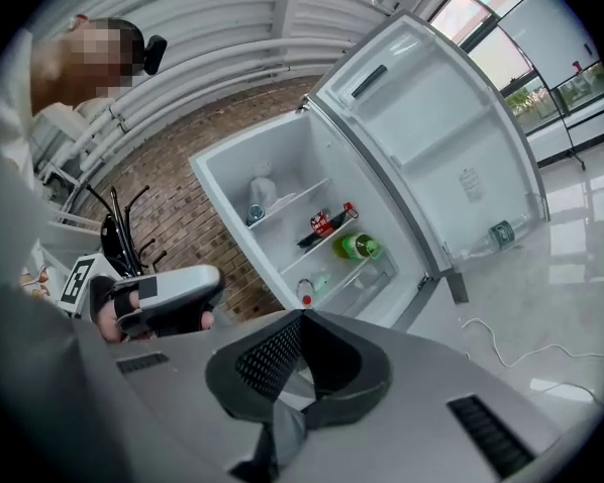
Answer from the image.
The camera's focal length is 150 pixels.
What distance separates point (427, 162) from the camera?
About 32.6 centimetres.

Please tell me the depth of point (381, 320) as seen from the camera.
I'd estimate 45.0 centimetres.

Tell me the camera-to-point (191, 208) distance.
86.1 centimetres or so.

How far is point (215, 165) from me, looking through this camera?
Roughly 42.8 centimetres.

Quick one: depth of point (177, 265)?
Somewhere near 79.8 centimetres.

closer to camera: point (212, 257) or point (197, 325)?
That would be point (197, 325).

